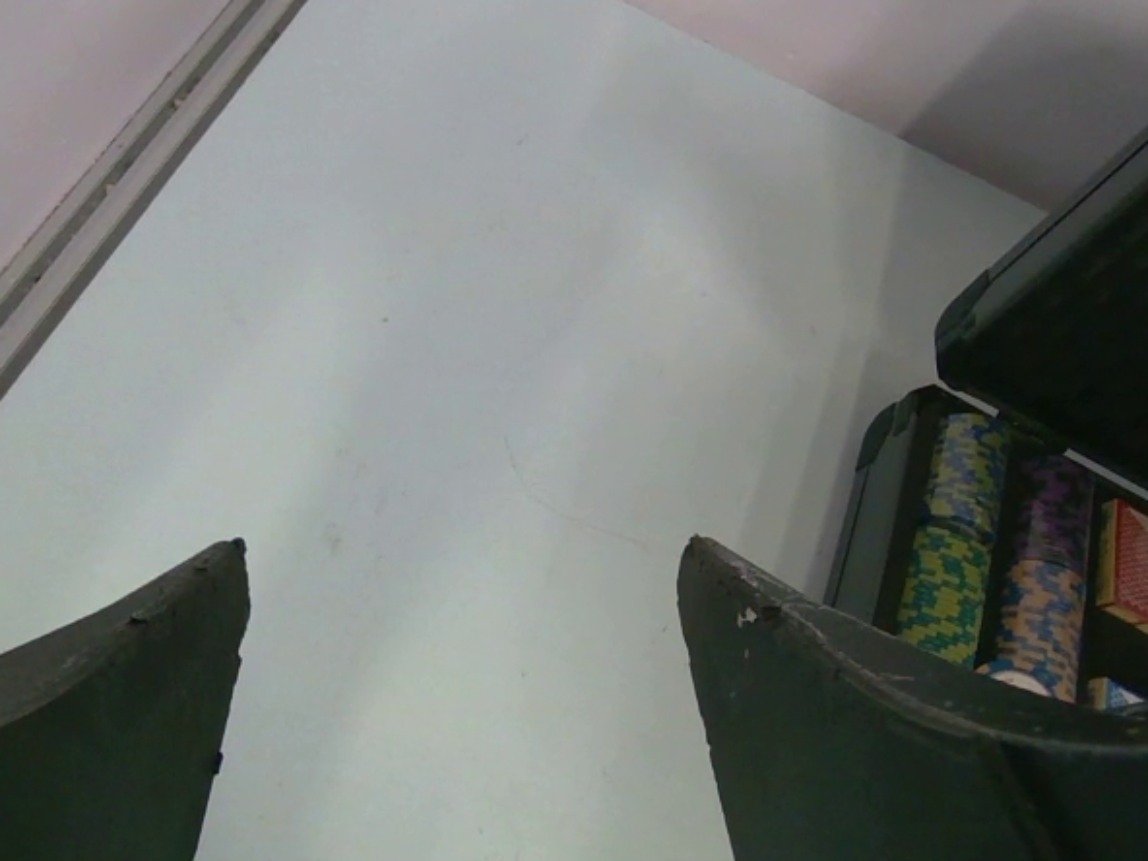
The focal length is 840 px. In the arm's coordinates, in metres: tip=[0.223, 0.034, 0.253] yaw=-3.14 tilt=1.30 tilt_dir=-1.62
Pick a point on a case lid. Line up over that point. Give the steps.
Case lid: at (1112, 332)
Where the gripper would land: (352, 722)
Offset right in the picture ≈ 0.354 m
Offset up in the picture ≈ 0.179 m
Picture right, in the arm's axes = (cos(yaw), sin(yaw)) = (cos(-3.14), sin(-3.14)) = (-1.000, -0.002)
Picture up, in the arm's axes = (-sin(yaw), cos(yaw)) = (0.002, -1.000)
Move = offset right × picture right + offset up × picture up = 0.354 × (-1.000, -0.002) + 0.179 × (0.002, -1.000) = (-0.354, -0.180) m
Goal = tip + move = (0.223, 0.034) + (-0.354, -0.180) = (-0.131, -0.146) m
Distance to move = √((-0.354)² + (-0.180)²) = 0.397 m
Lined up already (within 0.02 m)? 0.397 ≥ 0.02, so no
